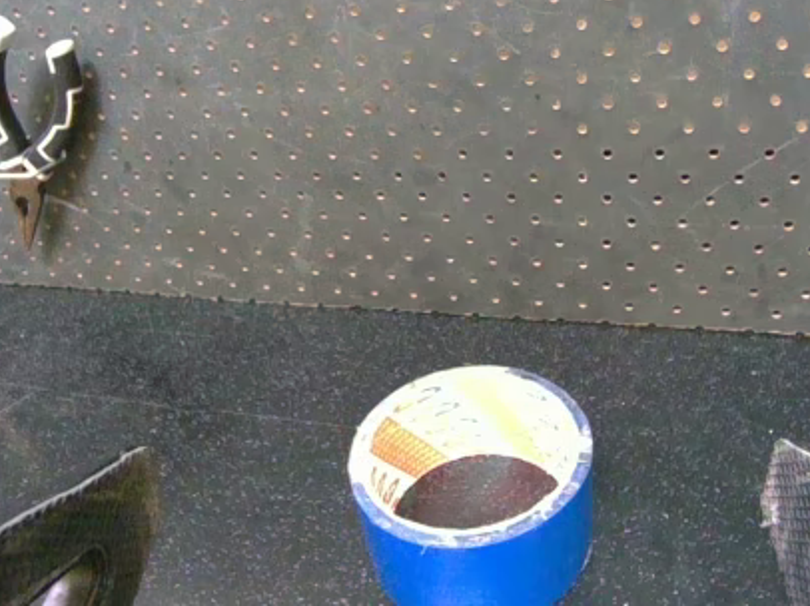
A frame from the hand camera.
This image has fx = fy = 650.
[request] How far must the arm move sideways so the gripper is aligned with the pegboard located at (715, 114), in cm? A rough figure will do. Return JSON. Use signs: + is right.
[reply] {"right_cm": 11}
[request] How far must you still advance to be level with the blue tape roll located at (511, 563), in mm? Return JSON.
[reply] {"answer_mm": 57}
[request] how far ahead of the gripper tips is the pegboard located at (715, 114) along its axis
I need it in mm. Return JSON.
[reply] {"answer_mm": 250}
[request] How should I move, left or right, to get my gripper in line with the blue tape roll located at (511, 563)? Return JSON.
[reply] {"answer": "right"}
